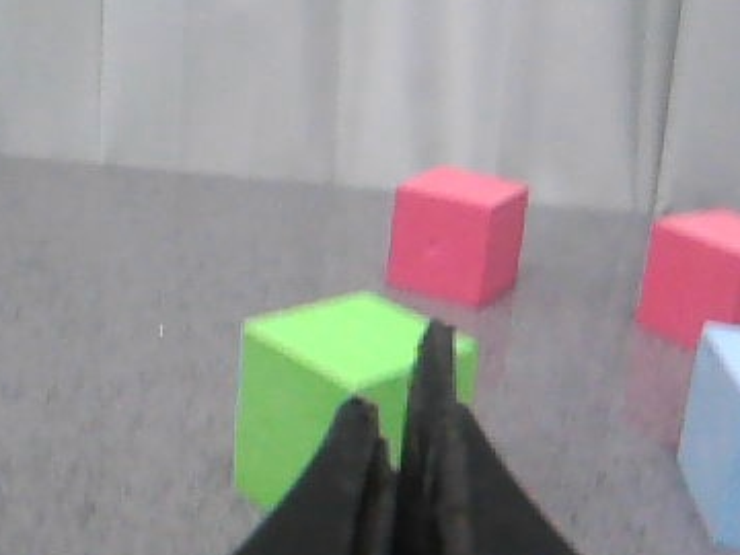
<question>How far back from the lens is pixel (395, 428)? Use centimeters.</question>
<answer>About 33 cm from the camera.</answer>
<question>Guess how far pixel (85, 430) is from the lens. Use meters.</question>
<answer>0.40 m or so.</answer>
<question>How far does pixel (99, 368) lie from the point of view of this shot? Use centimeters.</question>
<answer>The camera is 46 cm from pixel (99, 368).</answer>
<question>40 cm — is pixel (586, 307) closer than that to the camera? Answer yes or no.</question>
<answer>no</answer>
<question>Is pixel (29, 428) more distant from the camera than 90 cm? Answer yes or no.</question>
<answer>no</answer>
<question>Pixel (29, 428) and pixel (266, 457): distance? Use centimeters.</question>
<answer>About 11 cm, straight-line.</answer>
